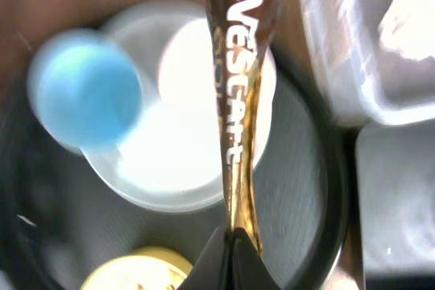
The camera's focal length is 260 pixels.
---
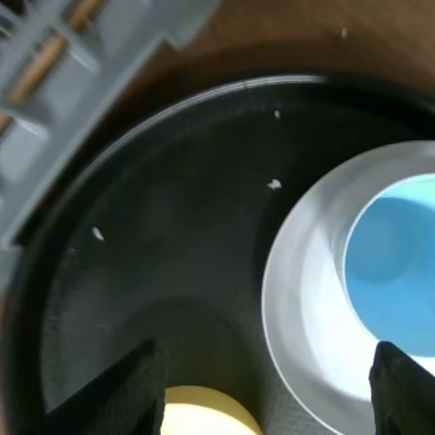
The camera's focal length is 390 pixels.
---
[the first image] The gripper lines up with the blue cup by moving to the left.
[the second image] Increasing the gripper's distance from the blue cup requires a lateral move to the left.
